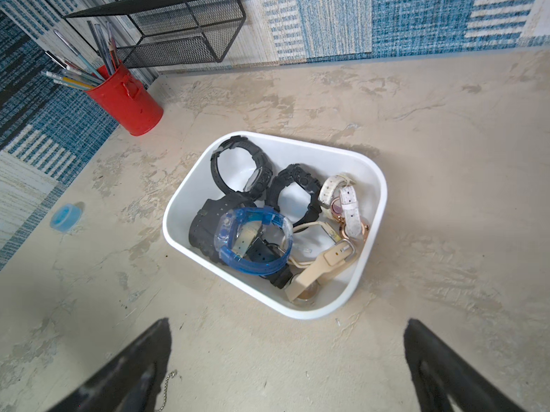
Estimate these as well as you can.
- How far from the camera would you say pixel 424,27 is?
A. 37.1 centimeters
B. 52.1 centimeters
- A. 37.1 centimeters
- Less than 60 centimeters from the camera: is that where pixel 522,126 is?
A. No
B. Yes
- B. Yes
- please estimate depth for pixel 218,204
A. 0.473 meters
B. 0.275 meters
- B. 0.275 meters
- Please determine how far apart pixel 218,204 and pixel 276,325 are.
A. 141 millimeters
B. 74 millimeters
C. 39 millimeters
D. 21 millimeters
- A. 141 millimeters
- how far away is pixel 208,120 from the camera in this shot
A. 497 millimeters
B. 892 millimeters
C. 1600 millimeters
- A. 497 millimeters
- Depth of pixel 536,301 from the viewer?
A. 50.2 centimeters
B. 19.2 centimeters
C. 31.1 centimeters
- B. 19.2 centimeters
